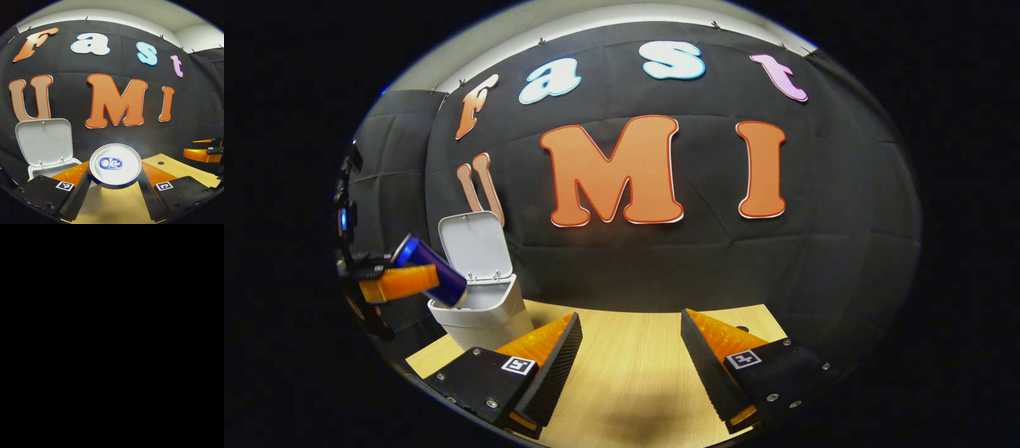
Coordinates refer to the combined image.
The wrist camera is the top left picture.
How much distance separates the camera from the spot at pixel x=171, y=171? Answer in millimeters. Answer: 509mm
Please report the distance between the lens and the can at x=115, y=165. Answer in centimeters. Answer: 10.0cm
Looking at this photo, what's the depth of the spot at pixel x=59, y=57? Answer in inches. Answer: 16.9in
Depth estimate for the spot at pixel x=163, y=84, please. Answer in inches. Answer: 26.6in
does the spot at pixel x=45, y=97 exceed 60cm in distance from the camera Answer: no
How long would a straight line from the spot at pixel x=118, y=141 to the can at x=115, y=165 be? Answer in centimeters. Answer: 54.5cm
